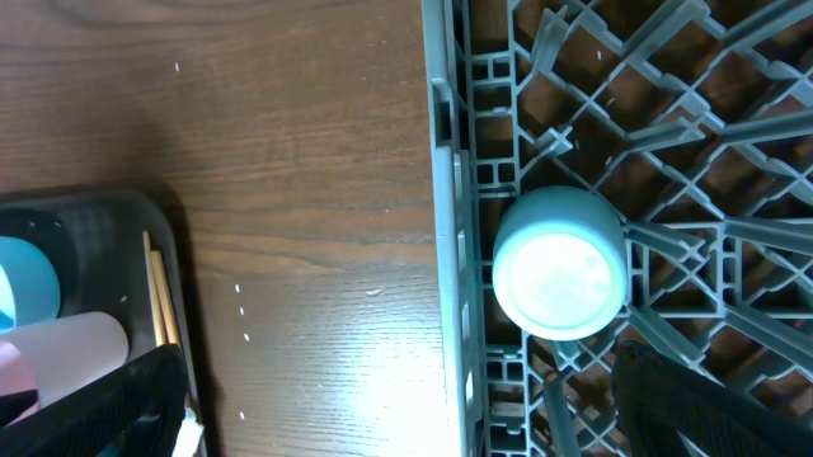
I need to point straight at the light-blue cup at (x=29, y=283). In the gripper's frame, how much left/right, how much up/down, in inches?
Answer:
Move the gripper 12.5in left and 4.6in down.
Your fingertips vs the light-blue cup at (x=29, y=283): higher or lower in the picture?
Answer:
The fingertips are lower in the picture.
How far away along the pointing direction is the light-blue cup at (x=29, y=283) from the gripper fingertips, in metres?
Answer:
Close to 0.219m.
